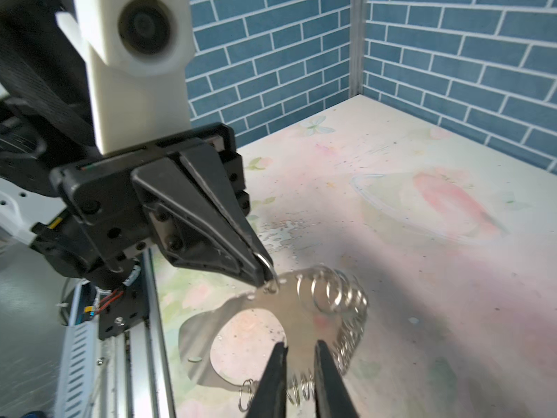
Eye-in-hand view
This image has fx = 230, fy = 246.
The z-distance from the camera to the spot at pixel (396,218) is 40.8 cm.
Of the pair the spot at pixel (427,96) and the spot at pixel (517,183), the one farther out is the spot at pixel (427,96).
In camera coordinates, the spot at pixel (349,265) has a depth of 36.5 cm.
